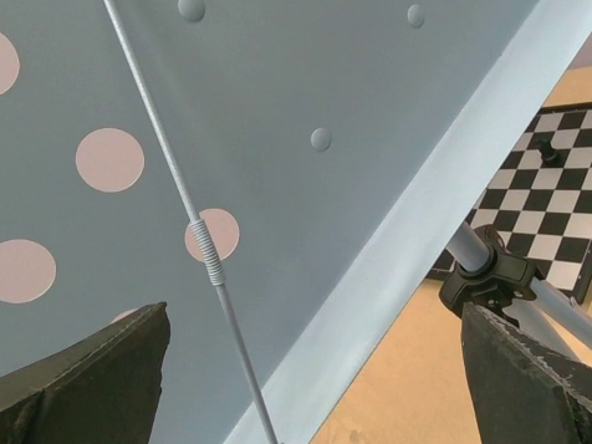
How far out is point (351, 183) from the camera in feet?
0.70

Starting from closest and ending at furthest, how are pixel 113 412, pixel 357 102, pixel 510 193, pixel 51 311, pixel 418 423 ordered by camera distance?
1. pixel 113 412
2. pixel 51 311
3. pixel 357 102
4. pixel 418 423
5. pixel 510 193

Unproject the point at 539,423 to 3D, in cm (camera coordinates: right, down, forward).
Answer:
(4.2, 3.4, 8.7)

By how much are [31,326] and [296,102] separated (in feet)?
0.37

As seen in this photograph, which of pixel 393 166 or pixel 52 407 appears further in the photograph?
pixel 393 166

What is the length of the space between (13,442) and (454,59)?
20.9 cm

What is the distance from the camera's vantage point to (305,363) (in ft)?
0.69

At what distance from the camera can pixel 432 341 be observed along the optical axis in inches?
27.72

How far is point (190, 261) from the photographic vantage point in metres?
0.19

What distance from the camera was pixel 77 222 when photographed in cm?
17.1

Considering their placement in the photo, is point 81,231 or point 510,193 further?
point 510,193

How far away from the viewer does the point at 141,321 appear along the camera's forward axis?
13.0 centimetres

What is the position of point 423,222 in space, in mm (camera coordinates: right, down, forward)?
(52, 0, 213)

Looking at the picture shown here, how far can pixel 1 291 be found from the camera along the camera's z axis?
16.6 centimetres

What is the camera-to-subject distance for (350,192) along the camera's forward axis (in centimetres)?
21.5

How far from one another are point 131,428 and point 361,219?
4.99 inches

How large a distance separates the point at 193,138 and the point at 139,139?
1.7cm

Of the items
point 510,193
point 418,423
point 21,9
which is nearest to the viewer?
point 21,9

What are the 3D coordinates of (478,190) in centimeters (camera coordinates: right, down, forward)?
(7.2, -1.2, 20.5)

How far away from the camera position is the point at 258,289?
8.08 inches

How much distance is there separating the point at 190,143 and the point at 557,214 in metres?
0.60

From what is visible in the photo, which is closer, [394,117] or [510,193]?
[394,117]

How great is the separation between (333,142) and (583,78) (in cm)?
75.8
